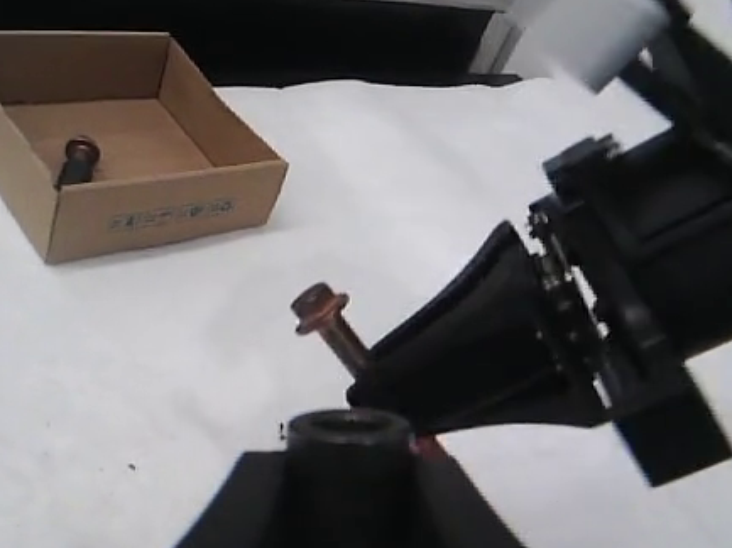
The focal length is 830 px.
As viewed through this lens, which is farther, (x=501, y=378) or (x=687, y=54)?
(x=501, y=378)

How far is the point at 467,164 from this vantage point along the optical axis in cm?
71.1

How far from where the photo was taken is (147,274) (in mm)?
460

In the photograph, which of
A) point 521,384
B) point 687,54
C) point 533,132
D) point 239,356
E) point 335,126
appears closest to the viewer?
point 687,54

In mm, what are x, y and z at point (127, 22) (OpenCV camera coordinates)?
(-180, -189, 631)

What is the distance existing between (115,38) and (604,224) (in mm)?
419

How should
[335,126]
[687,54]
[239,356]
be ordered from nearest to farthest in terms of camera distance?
[687,54] → [239,356] → [335,126]

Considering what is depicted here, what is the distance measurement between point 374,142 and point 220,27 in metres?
0.158

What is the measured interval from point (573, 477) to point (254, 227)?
24.3 cm

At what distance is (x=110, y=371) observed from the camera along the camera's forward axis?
400mm

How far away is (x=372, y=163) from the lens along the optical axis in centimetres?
65.1

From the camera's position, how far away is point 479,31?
90.1cm

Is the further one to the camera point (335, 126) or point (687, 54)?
point (335, 126)

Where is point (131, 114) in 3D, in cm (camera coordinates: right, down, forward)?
(-16.1, -10.9, 57.0)

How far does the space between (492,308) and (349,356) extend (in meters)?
0.044

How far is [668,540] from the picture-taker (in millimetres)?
458

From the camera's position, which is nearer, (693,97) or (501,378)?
(693,97)

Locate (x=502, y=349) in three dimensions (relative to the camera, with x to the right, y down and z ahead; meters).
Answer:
(0.038, 0.021, 0.234)

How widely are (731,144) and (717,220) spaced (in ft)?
0.062

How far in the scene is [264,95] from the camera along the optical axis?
0.664 m

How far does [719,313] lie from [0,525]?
0.883 ft

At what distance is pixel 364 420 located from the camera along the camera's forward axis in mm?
116

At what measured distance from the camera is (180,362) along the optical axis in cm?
42.1
